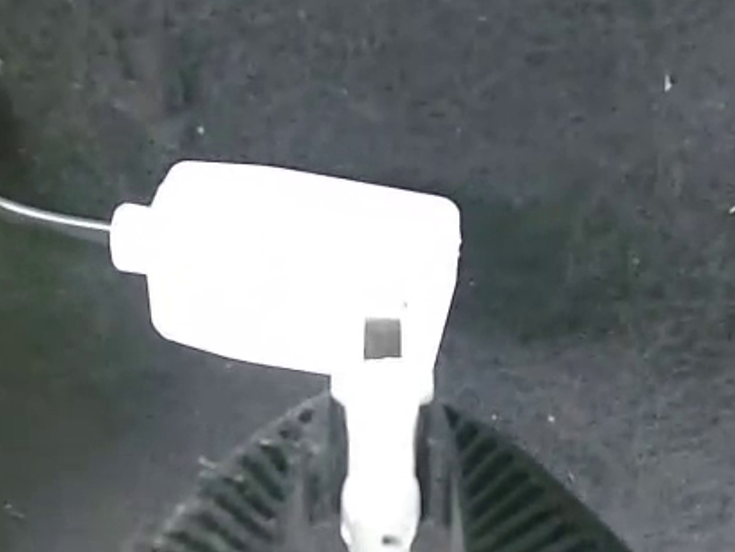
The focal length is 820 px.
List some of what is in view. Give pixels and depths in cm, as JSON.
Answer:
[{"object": "plug", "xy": [388, 527], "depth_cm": 11.9}, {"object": "white socket block", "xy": [298, 266], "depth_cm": 13.2}]

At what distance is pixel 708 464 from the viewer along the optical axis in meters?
0.17

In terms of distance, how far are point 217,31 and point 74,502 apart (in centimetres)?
13.0

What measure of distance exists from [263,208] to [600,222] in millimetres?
56

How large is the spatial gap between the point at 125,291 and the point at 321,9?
0.07 meters

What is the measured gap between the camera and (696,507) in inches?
6.92

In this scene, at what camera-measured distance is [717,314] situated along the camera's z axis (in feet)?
0.47

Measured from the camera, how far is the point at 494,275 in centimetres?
14.6

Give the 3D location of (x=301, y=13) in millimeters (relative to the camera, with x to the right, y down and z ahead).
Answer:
(-9, -38, 123)

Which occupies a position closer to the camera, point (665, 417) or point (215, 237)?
point (215, 237)

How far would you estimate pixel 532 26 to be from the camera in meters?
0.12

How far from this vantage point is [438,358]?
0.527 ft

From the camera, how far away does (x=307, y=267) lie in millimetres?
132

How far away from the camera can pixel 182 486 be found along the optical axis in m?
0.20

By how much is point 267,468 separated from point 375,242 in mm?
40

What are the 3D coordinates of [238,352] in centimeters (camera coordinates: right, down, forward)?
(-2.2, 1.3, 14.3)

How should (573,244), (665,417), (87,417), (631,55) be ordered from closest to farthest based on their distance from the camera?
(631,55)
(573,244)
(665,417)
(87,417)

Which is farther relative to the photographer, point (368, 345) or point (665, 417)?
point (665, 417)
